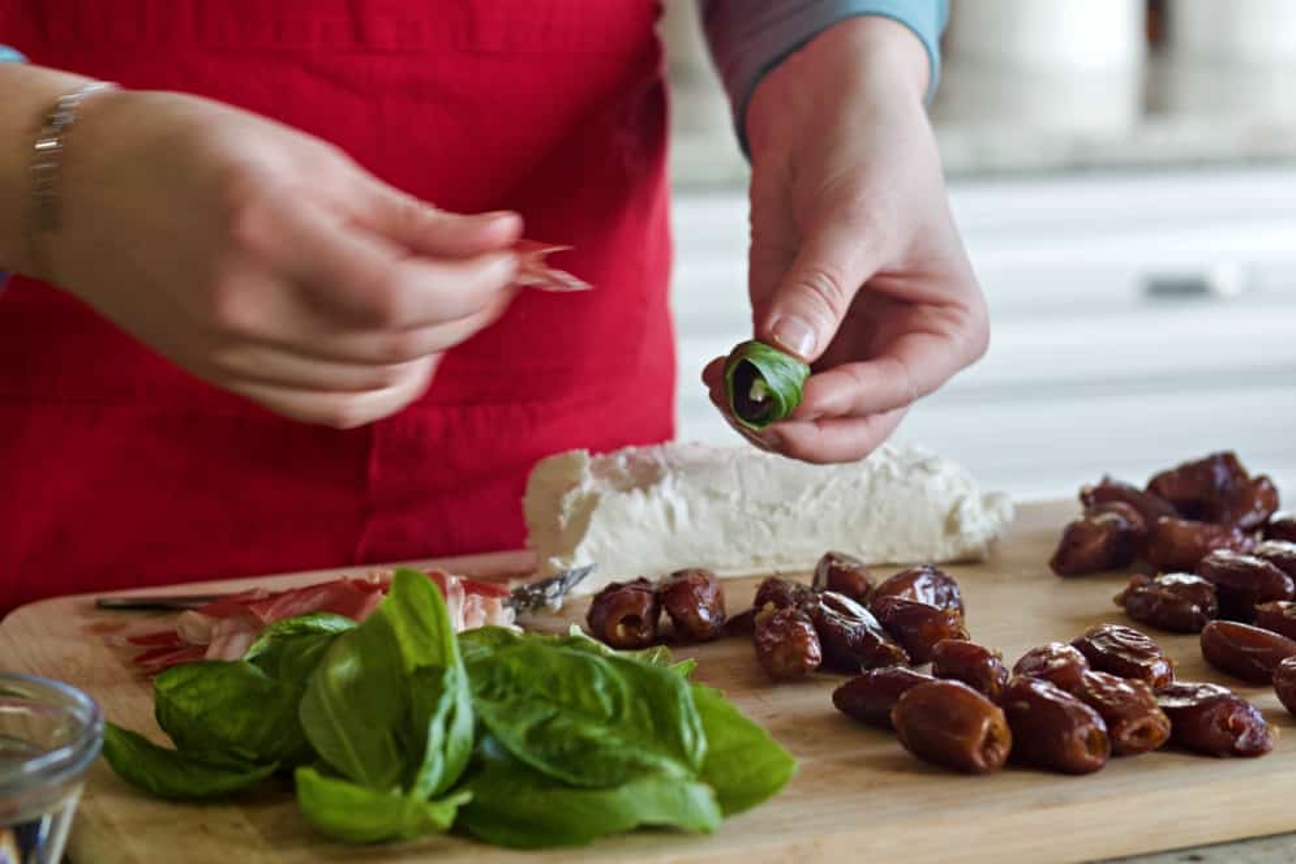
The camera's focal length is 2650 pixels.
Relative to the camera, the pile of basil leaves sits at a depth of 28.2 in.
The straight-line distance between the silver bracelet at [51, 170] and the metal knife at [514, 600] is 10.3 in.
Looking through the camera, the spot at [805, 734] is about 31.8 in away.
